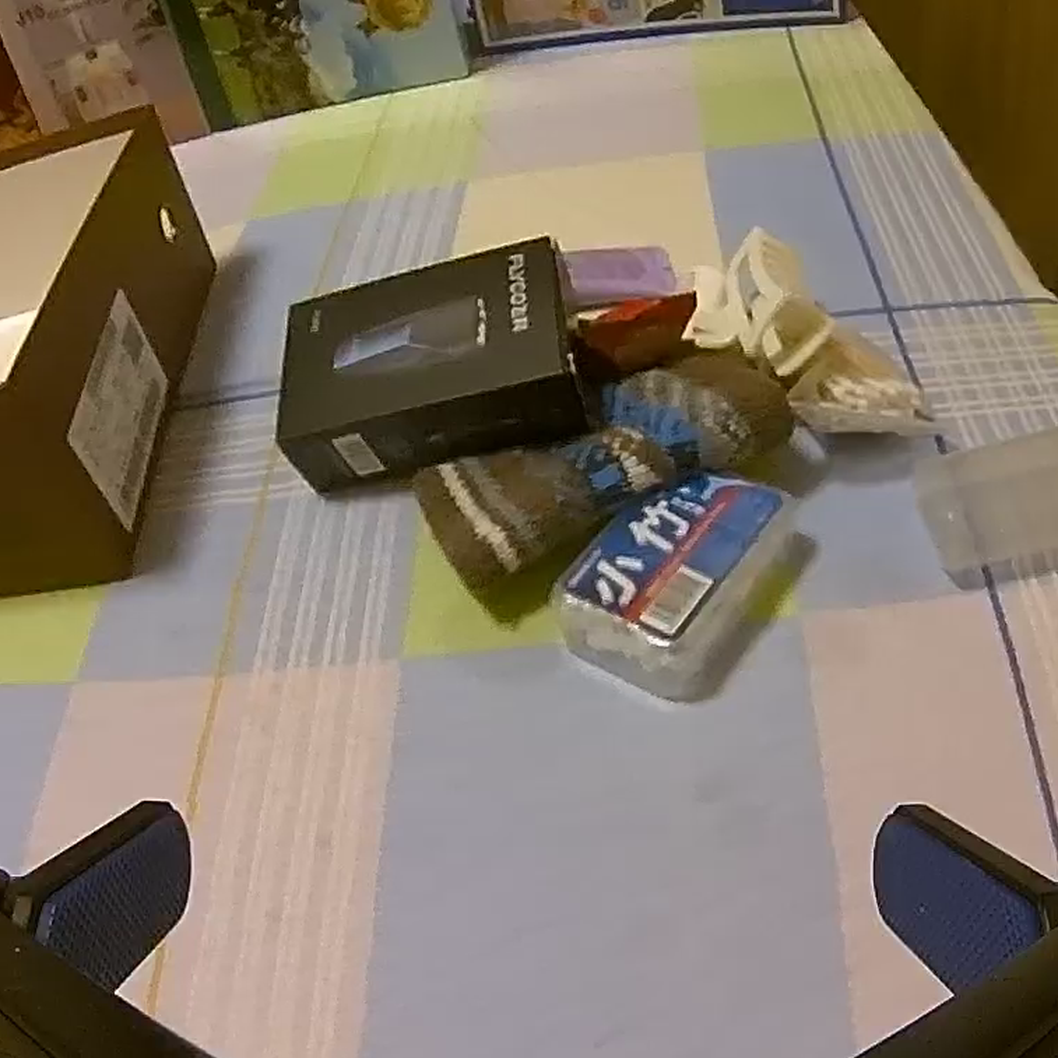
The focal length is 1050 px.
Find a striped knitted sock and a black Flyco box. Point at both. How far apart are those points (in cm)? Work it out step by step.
Striped knitted sock: at (702, 411), depth ≈ 38.2 cm
Black Flyco box: at (438, 361), depth ≈ 41.6 cm
Difference across the image ≈ 10.4 cm
Depth difference = 41.6 − 38.2 = 3.4 cm
Total distance = √(difference across the image² + depth difference²) = √(10.4² + 3.4²) = 10.9 cm
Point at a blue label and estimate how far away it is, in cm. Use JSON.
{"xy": [663, 556], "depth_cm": 36.1}
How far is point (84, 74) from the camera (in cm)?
67.6
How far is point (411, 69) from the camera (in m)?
0.703
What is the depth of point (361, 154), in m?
0.661
